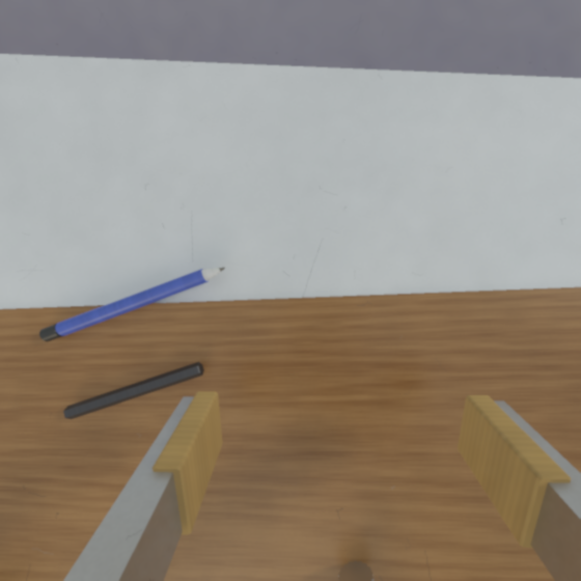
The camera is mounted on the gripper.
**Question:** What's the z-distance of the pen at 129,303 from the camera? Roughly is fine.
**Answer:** Close to 5 in.

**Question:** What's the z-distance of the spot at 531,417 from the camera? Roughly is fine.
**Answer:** Close to 5 in.

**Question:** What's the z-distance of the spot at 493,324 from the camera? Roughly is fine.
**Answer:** Close to 5 in.

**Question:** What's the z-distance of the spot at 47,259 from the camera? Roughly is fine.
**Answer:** Close to 6 in.

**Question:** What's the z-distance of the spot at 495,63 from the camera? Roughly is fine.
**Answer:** Close to 16 in.

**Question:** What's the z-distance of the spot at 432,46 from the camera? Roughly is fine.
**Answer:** Close to 16 in.

